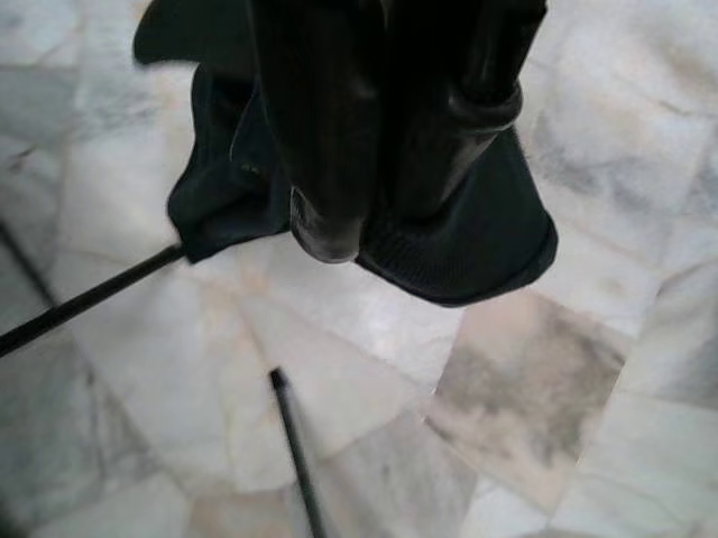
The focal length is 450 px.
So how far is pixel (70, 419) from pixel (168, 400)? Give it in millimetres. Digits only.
162
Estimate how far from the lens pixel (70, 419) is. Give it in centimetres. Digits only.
69.3
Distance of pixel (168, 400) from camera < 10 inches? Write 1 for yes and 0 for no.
0
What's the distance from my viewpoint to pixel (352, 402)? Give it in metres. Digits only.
0.715
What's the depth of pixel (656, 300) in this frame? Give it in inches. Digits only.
27.9
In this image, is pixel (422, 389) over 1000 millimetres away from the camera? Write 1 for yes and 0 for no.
0
